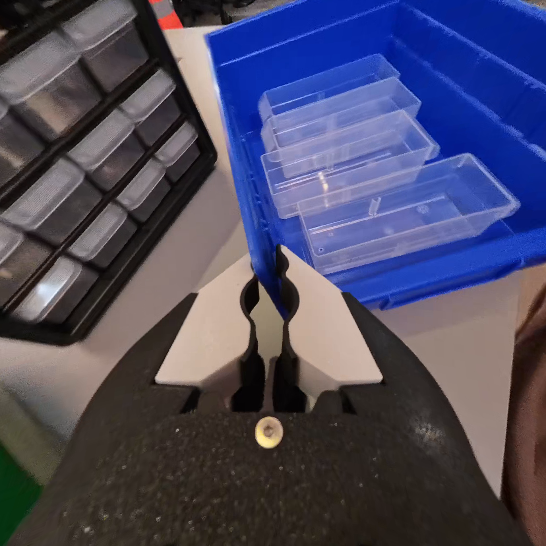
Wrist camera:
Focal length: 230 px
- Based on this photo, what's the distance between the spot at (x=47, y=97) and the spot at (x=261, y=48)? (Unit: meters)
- 0.205 m
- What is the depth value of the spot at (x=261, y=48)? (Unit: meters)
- 0.244 m
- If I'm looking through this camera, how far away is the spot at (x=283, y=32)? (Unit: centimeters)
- 23.7 cm
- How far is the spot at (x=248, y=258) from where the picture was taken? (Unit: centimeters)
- 11.9 cm
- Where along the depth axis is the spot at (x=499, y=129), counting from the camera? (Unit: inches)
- 6.9 in
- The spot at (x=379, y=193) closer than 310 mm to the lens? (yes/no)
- Yes
